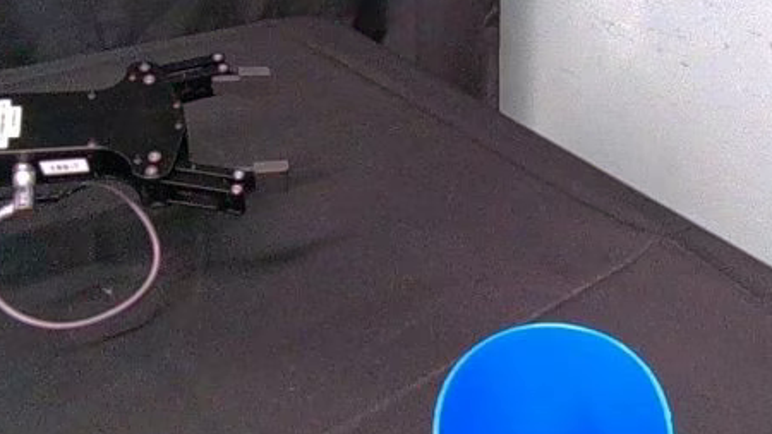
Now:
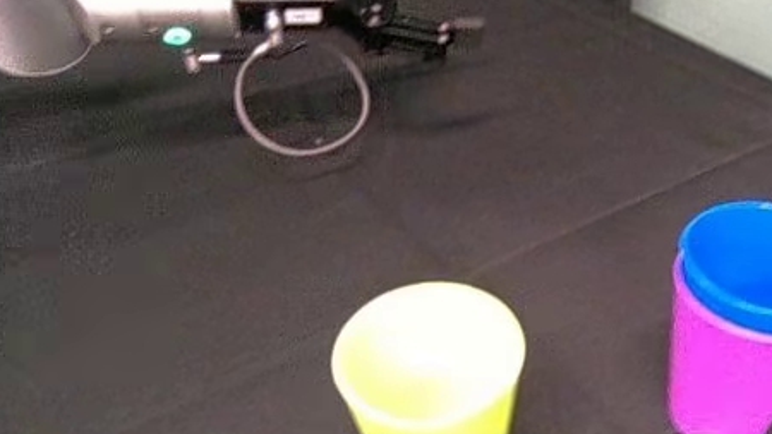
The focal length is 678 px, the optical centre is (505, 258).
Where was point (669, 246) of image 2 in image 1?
hidden
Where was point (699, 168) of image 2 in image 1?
[546, 305]
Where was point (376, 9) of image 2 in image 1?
[154, 158]
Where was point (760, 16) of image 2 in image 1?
[628, 96]
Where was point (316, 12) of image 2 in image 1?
[80, 162]
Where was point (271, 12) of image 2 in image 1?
[21, 165]
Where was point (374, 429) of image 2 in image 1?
out of view
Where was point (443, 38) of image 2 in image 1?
[237, 188]
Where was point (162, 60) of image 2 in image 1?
out of view
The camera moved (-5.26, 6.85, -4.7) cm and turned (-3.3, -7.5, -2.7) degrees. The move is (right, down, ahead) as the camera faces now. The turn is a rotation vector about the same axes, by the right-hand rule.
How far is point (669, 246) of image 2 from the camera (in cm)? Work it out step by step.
In image 1: hidden, so can't triangulate
Depth ~ 39.5 cm
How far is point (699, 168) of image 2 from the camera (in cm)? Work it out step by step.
In image 1: (546, 305)
Lens distortion: small
With the camera's turn undone = (546, 305) rotated by (3.3, 7.5, 2.7) degrees = (635, 270)
Parallax in y = 270 - 168 = 102 px
Pixels from centre = 270 - 258 = 12 px
Depth = (focal length * move down - pixels from centre * move ahead) / parallax = (678 * 6.85 - 12 * (-4.7)) / 102 = (4644.3 - (-56.4)) / 102 = 4700.7 / 102 = 46.1 cm
